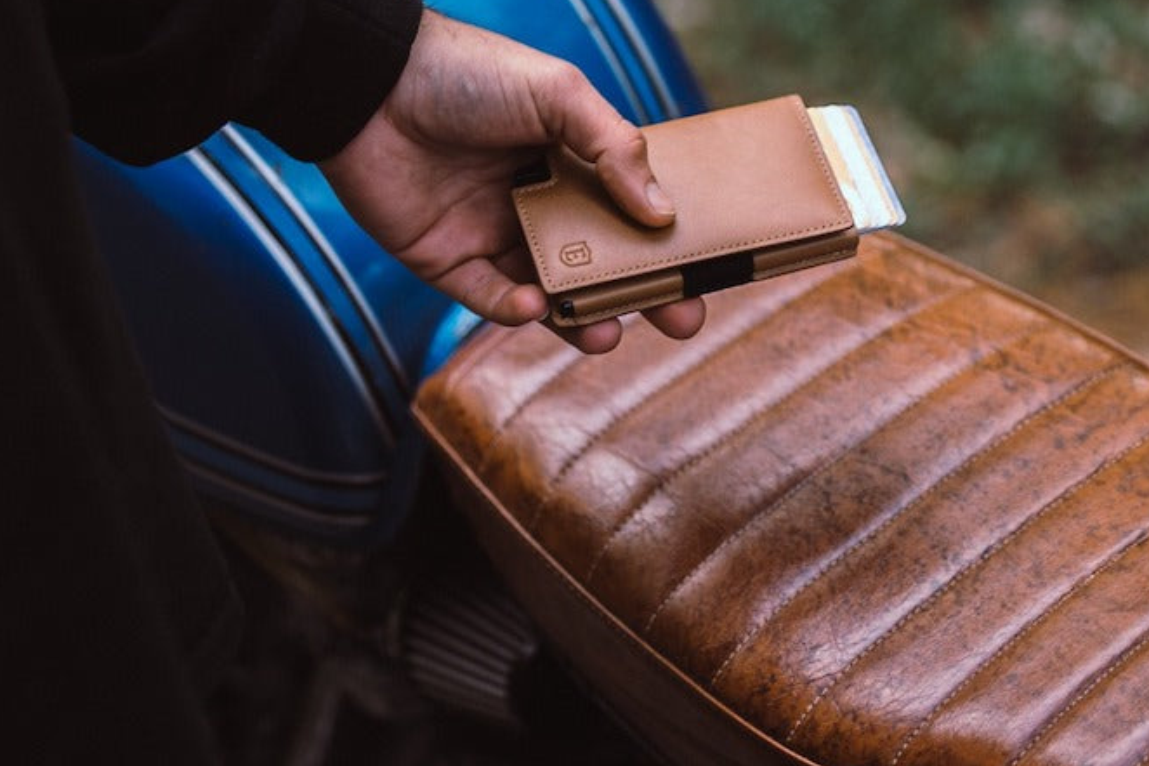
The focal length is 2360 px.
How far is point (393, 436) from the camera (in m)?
0.863
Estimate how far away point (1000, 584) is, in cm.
74.9
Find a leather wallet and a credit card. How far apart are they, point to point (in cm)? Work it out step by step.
Leather wallet: at (715, 223), depth ≈ 77.5 cm
Credit card: at (858, 169), depth ≈ 79.6 cm
Difference across the image ≈ 5.2 cm
Depth difference = 79.6 − 77.5 = 2.1 cm
Straight-line distance = √(difference across the image² + depth difference²) = √(5.2² + 2.1²) = 5.6 cm
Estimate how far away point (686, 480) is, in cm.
79.0
